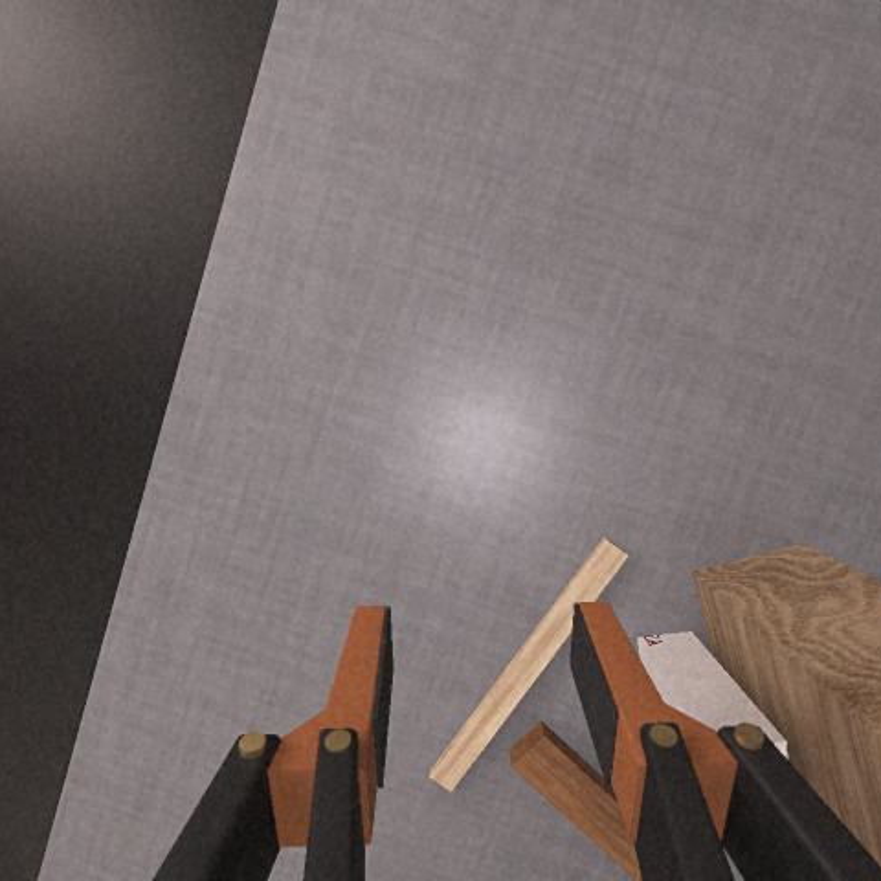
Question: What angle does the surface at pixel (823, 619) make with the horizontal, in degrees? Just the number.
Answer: 90

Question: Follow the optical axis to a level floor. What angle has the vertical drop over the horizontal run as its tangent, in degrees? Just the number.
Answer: 83

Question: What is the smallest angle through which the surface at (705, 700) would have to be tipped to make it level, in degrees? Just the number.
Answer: 90

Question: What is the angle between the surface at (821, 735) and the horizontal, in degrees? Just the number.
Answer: 90

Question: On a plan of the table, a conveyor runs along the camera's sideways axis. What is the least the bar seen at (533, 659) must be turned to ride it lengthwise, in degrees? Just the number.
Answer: 56

